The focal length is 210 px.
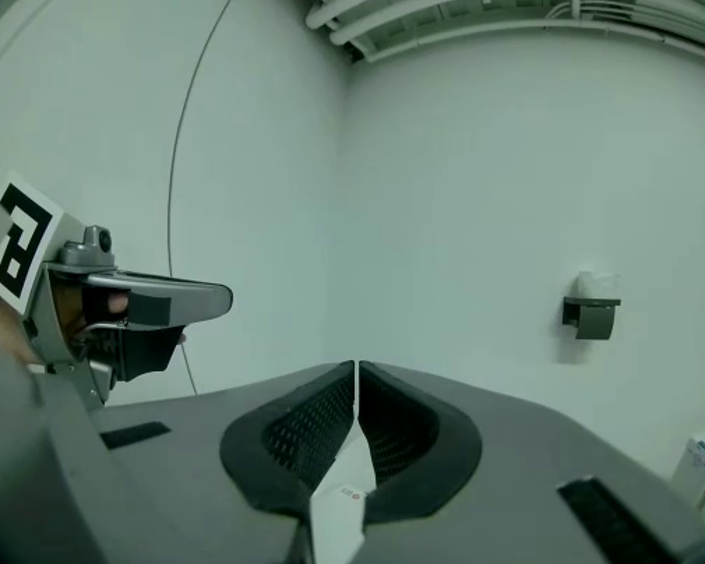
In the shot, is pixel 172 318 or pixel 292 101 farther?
pixel 292 101

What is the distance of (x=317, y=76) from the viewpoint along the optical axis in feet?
2.770

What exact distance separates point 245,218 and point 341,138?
81.0cm

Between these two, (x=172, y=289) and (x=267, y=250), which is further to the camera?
(x=267, y=250)

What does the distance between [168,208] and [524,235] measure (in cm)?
115.3

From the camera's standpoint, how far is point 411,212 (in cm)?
86.9

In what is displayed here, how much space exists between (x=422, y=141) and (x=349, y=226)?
54.7cm

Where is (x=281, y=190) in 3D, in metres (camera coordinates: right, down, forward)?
(-0.290, -0.364, 0.780)

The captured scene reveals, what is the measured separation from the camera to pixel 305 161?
34.17 inches

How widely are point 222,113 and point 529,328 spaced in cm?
131.5

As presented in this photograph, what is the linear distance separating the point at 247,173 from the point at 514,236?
99.7cm

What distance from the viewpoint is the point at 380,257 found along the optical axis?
951 mm

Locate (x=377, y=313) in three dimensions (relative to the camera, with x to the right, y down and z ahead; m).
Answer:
(0.114, 0.145, 0.958)

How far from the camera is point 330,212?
1.051m

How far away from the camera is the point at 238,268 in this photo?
26.12 inches

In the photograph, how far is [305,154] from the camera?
2.823 ft

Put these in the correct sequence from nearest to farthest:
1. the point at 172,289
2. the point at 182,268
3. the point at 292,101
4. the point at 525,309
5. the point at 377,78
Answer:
1. the point at 172,289
2. the point at 182,268
3. the point at 525,309
4. the point at 292,101
5. the point at 377,78

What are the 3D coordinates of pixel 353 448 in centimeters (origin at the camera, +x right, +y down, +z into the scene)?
(0.1, 56.5, 62.1)

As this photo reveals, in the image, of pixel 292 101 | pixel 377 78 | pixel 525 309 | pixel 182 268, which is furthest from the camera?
pixel 377 78

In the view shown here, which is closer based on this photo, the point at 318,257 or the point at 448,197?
the point at 448,197

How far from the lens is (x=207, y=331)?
58.2 cm

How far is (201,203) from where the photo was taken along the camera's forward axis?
0.534m

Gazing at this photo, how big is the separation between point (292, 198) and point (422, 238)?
0.575 meters
